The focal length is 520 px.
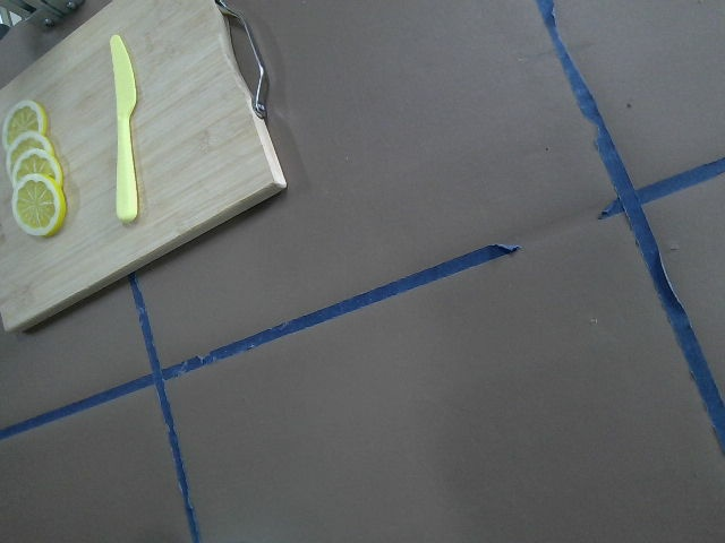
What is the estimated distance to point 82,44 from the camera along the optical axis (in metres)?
0.494

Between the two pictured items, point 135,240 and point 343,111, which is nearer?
point 343,111

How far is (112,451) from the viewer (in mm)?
472

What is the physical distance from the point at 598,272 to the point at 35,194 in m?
0.484

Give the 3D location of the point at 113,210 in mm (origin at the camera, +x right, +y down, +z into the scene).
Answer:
(-222, -52, 465)

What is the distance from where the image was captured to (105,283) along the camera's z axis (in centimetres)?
47.4

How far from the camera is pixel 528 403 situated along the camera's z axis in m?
0.345

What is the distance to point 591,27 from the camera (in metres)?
0.344

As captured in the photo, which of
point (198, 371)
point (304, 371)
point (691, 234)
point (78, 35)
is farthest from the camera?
point (78, 35)

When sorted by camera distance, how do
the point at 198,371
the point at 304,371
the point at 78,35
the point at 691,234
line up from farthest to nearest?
the point at 78,35 > the point at 198,371 > the point at 304,371 > the point at 691,234

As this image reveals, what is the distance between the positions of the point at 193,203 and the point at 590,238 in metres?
0.305

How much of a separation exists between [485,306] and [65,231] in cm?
38.7

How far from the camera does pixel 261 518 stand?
41.2 cm

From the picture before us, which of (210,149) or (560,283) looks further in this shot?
(210,149)

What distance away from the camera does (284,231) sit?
41.9 cm

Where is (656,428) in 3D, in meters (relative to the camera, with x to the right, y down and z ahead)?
(0.177, 0.096, 0.317)

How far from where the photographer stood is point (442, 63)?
37.9 centimetres

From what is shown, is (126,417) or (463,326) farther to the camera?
(126,417)

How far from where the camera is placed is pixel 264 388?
0.418 meters

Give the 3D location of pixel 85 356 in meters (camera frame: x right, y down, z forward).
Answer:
(-0.260, 0.082, 0.490)

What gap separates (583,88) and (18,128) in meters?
0.510

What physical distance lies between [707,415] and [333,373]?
9.55 inches

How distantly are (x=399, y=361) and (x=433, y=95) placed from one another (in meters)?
0.195
